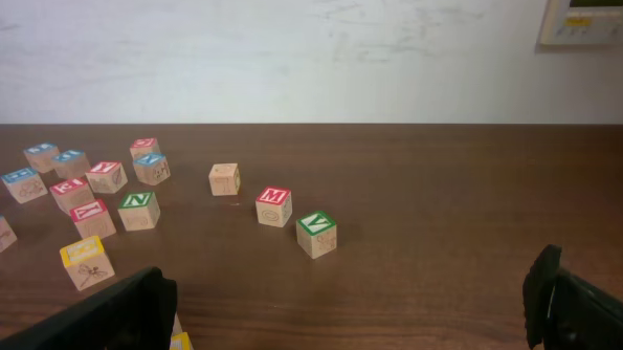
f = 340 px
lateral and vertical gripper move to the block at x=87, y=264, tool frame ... Left 22 cm; down 14 cm
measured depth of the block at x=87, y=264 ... 30 cm
